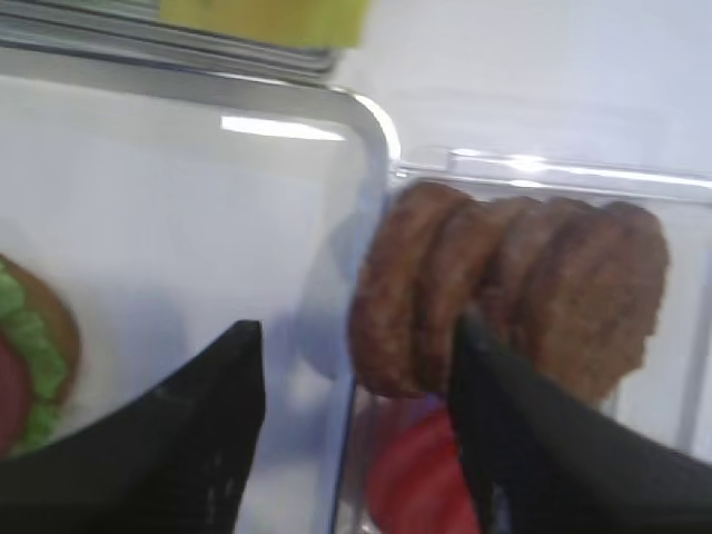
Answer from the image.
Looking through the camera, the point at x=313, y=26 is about 7.4 in away.
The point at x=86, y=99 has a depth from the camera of 10.0 in.
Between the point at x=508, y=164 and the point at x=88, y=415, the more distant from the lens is the point at x=88, y=415.
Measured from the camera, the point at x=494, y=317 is 8.1 in away.
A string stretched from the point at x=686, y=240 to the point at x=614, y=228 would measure 3.5 in.
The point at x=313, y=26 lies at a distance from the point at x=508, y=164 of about 3.6 in.
